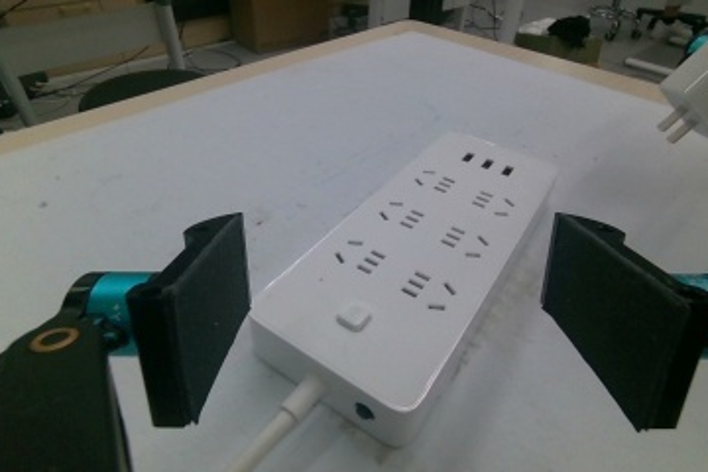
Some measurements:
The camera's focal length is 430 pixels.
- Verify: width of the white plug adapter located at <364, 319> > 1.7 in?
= Yes.
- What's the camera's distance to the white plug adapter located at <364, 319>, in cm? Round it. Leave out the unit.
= 18
